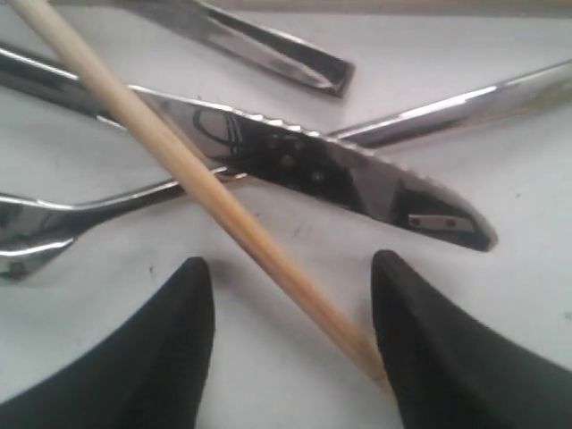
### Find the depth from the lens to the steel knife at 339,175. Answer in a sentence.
Measured from the camera, the steel knife at 339,175 is 11.5 centimeters away.

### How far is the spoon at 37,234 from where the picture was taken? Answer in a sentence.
The camera is separated from the spoon at 37,234 by 12.1 centimeters.

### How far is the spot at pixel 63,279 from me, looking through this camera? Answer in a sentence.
By my estimate, the spot at pixel 63,279 is 12.9 centimeters from the camera.

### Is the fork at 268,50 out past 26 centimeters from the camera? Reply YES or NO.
NO

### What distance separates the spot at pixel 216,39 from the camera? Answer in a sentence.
The distance between the lens and the spot at pixel 216,39 is 11.4 centimeters.

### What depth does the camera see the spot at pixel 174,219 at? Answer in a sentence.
Measured from the camera, the spot at pixel 174,219 is 12.7 centimeters away.

